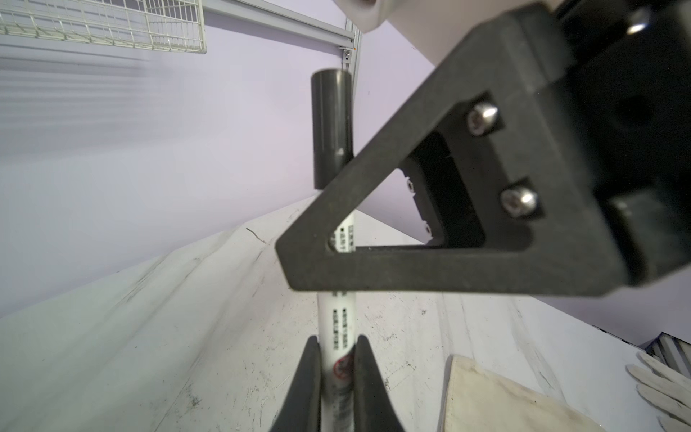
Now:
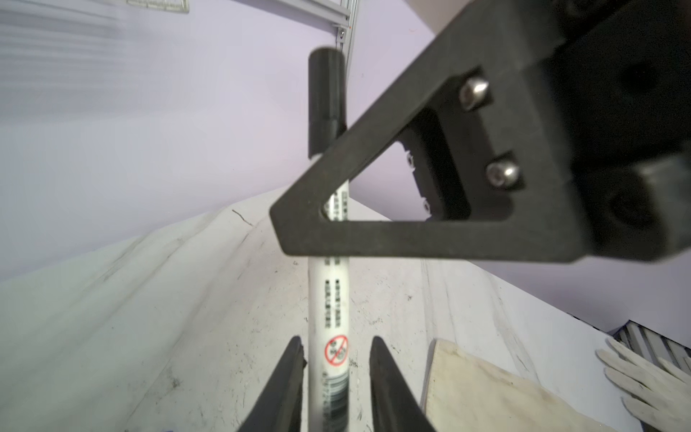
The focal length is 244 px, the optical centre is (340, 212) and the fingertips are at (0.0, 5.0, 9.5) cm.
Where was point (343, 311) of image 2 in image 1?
[349, 334]
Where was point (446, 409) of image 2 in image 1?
[465, 429]
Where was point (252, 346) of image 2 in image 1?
[267, 363]
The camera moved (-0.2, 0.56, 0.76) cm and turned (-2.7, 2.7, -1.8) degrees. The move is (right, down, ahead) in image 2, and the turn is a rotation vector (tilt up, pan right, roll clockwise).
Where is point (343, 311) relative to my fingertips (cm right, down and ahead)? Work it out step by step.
In image 1: (349, 334)
Lens distortion: small
With the camera's turn undone = (349, 334) rotated by (2.7, -2.7, 1.8) degrees = (334, 320)
Disparity in x = 334 - 343 = -9 px, too small to triangulate
Depth by eye ≈ 7.8 cm
Right of the camera ≈ 0.1 cm
Down from the camera ≈ 3.0 cm
Offset = (right, down, depth) - fingertips = (0.1, 3.0, 7.8) - (0.0, 5.0, 9.5) = (0.1, -2.0, -1.7) cm
Is that point where the fingertips would close? no
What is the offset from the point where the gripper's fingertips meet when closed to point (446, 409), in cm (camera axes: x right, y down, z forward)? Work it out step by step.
In image 1: (465, 429)
Lens distortion: small
With the camera's turn undone = (465, 429) rotated by (2.7, -2.7, 1.8) degrees = (440, 408)
Disparity in x = 440 - 446 = -6 px, too small to triangulate
Depth by eye ≈ 27.2 cm
Right of the camera ≈ 11.9 cm
Down from the camera ≈ 20.7 cm
Offset = (right, down, depth) - fingertips = (11.9, 20.7, 27.2) - (0.0, 5.0, 9.5) = (11.9, 15.7, 17.7) cm
Is that point where the fingertips would close? no
